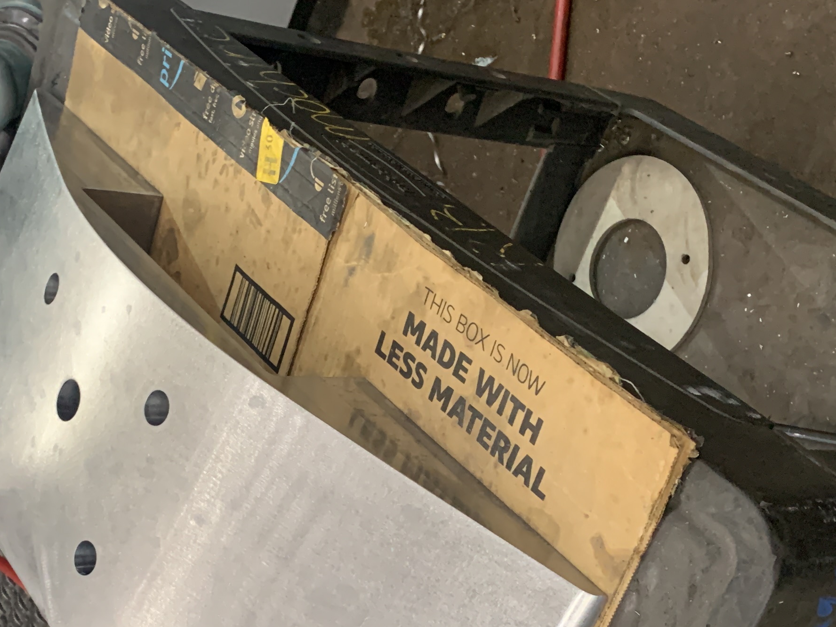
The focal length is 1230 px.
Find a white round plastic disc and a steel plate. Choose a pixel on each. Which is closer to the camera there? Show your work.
White round plastic disc: pixel (669, 224), depth ≈ 144.5 cm
Steel plate: pixel (244, 548), depth ≈ 78.4 cm
Comparison: 78.4 < 144.5
Closer: steel plate
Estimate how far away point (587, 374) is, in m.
0.71
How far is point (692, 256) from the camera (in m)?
1.44
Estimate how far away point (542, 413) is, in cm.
73.1
